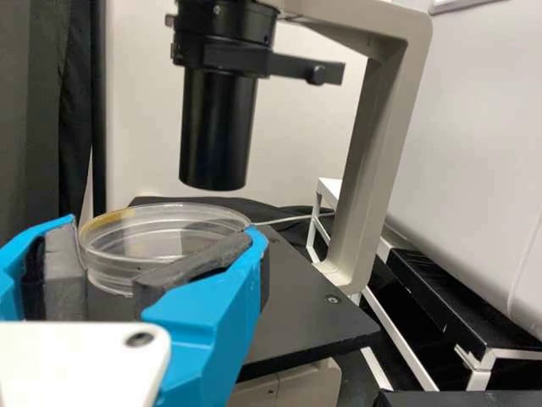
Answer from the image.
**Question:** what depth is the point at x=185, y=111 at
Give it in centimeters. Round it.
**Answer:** Close to 23 centimeters.

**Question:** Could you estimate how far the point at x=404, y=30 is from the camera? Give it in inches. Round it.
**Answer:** It's 10 inches away.

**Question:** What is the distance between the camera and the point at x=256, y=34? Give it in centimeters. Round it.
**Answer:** The point at x=256, y=34 sits about 20 centimeters away.

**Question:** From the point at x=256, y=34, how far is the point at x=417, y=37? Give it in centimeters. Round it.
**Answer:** Best guess: 13 centimeters.

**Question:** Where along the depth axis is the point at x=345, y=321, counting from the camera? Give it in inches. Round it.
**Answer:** About 11 inches from the camera.

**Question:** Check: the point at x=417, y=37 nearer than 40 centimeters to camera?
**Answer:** yes

